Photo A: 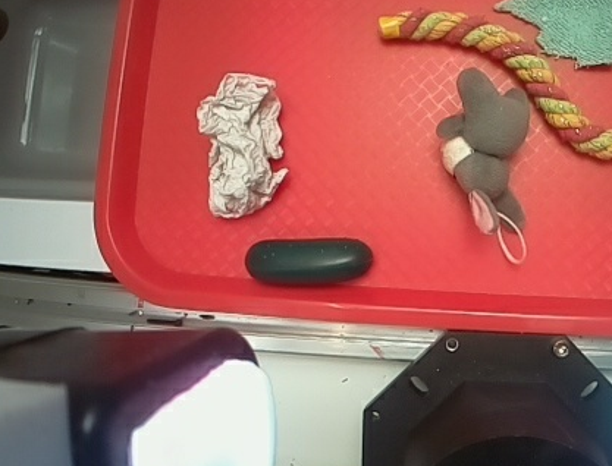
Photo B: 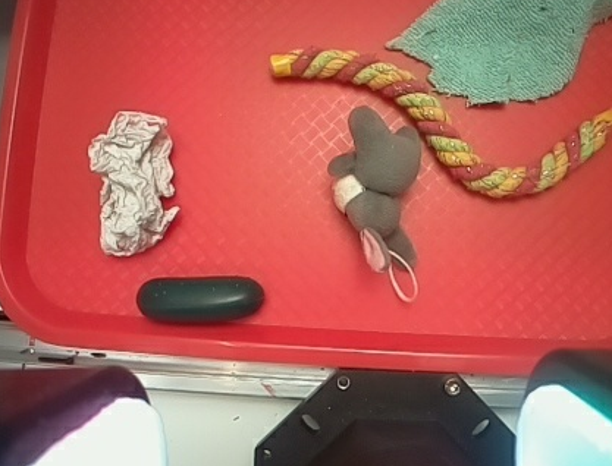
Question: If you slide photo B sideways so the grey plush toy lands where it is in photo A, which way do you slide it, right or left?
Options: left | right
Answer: right

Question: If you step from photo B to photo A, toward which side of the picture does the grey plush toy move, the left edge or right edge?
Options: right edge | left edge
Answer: right edge

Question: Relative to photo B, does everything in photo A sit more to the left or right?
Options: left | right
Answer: right

